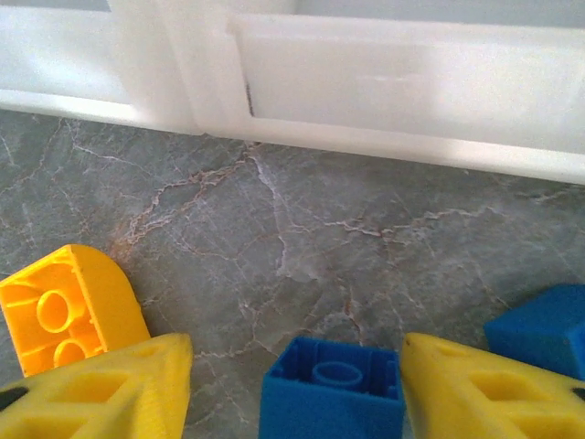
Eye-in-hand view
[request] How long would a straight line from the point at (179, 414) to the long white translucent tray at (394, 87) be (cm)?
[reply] 8.7 cm.
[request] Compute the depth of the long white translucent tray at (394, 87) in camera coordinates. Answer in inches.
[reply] 2.7 in.
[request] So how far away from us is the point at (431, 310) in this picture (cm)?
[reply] 10.3 cm.
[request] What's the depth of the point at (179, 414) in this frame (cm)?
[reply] 8.4 cm.
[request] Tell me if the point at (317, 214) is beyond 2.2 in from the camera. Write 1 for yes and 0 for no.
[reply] 1
